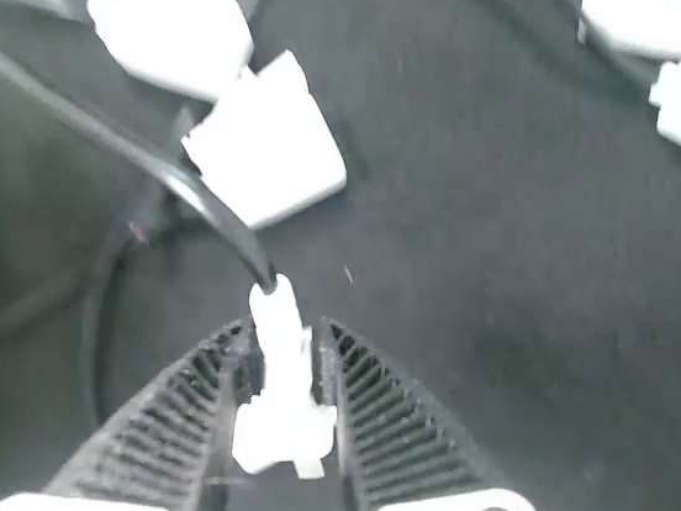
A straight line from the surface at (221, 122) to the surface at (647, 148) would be 163 millimetres long.
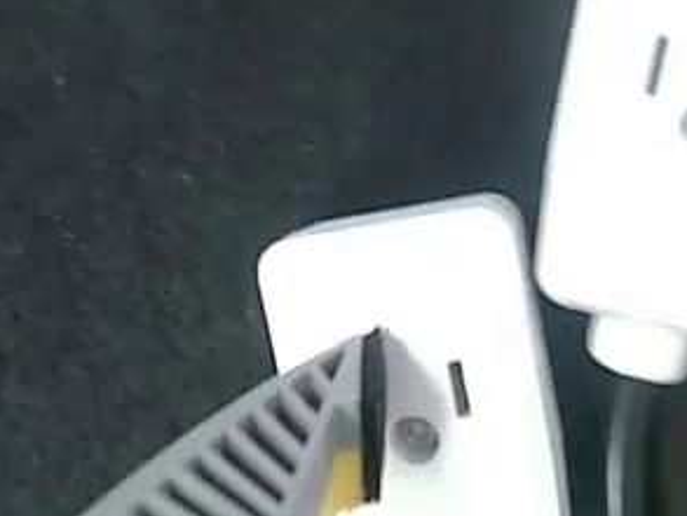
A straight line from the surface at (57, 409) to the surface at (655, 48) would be 81 millimetres long.
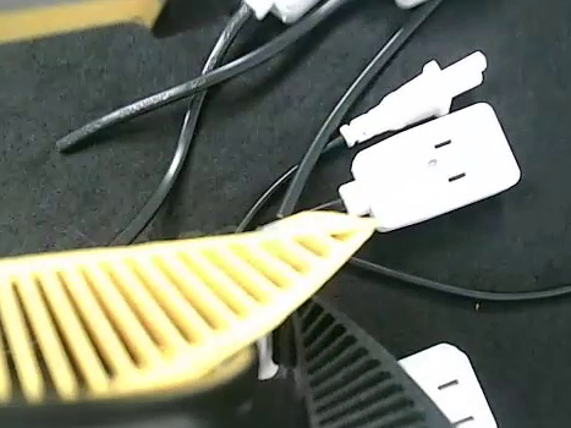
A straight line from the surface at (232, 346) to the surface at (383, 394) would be 32 millimetres long.
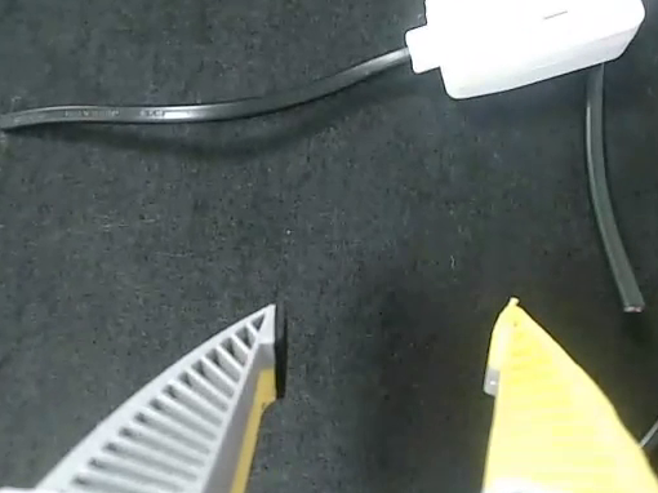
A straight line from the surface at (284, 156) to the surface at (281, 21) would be 43 millimetres long.
